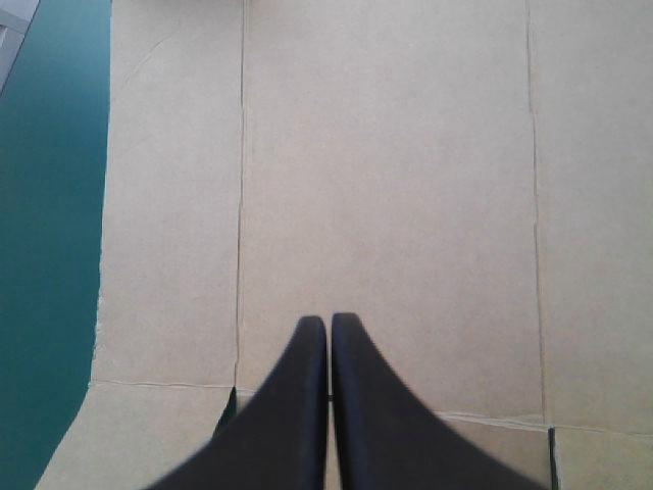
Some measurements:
Q: Depth of the flat panel at pixel (388,184) from the viewer?
[a] 956 mm
[b] 288 mm
[c] 641 mm
[d] 430 mm
A: b
Q: What's the camera depth reading for the spot at pixel (29,340)?
[a] 899 mm
[b] 417 mm
[c] 612 mm
A: b
Q: Can you tell how far the spot at pixel (160,193) is from the camera?
[a] 367 mm
[b] 771 mm
A: a
Q: Please verify whether the lens is less than 600 mm from the spot at pixel (587,81).
[a] Yes
[b] No
A: a
Q: Of the spot at pixel (32,238) and the spot at pixel (164,380), which one is farther from the camera?
[a] the spot at pixel (32,238)
[b] the spot at pixel (164,380)
A: a
